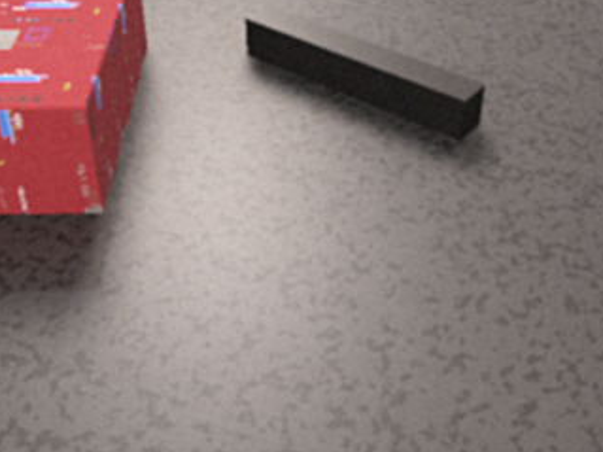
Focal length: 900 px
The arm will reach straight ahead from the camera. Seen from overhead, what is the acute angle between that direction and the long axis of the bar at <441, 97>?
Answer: 51 deg
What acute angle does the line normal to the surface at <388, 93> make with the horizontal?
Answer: 0 deg
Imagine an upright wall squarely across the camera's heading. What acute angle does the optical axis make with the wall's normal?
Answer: 40 deg
